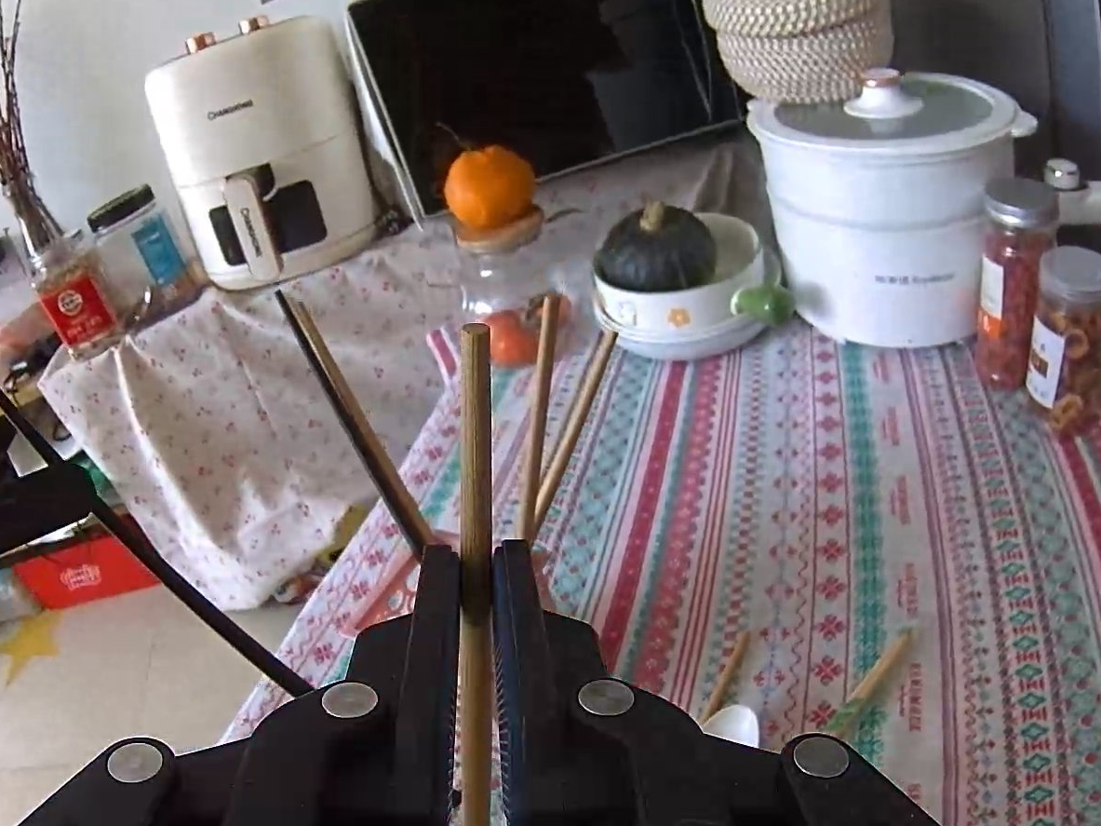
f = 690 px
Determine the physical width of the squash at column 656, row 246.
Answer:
The physical width of the squash at column 656, row 246 comes out to 99mm.
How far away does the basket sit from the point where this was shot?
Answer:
Seen from the camera, the basket lies at a depth of 441mm.
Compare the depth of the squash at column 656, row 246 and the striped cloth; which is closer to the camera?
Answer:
Of the squash at column 656, row 246 and the striped cloth, the one in front from the camera's view is the striped cloth.
